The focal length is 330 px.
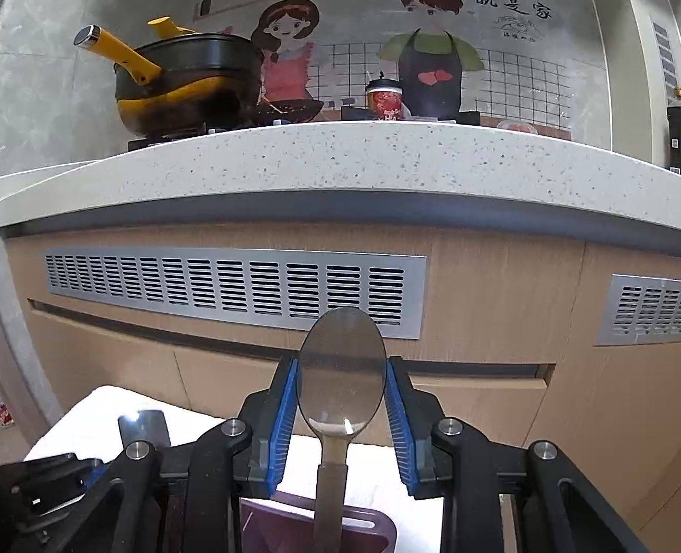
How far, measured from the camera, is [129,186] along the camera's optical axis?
27.1 cm

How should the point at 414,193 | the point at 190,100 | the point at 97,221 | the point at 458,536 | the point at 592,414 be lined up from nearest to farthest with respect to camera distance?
the point at 458,536 → the point at 414,193 → the point at 592,414 → the point at 97,221 → the point at 190,100

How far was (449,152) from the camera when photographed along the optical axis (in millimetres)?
212

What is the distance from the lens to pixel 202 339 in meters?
0.363

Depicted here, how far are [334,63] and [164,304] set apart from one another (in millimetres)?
712

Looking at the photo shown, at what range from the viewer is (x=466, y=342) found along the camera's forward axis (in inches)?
11.16

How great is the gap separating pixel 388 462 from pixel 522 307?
0.218 m

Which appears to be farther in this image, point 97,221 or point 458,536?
point 97,221

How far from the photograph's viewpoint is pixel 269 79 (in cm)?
74.5

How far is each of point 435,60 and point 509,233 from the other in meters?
0.656

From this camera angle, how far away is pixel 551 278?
9.77 inches

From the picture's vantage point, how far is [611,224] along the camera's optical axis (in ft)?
0.719

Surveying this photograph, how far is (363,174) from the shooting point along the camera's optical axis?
231 mm

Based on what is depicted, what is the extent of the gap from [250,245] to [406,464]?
255 mm

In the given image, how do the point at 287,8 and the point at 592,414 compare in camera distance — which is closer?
the point at 592,414

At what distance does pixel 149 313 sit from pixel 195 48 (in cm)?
42.3

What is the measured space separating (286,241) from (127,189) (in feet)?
0.590

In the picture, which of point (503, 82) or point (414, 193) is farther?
point (503, 82)

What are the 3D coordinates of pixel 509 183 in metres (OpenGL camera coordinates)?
(0.125, 0.069, -0.210)

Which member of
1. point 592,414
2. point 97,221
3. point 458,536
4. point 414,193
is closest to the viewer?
point 458,536

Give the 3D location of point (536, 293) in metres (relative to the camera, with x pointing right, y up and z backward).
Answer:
(0.177, -0.015, -0.256)

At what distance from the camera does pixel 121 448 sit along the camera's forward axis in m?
0.294

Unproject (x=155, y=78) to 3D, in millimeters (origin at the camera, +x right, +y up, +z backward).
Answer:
(-293, 314, -383)
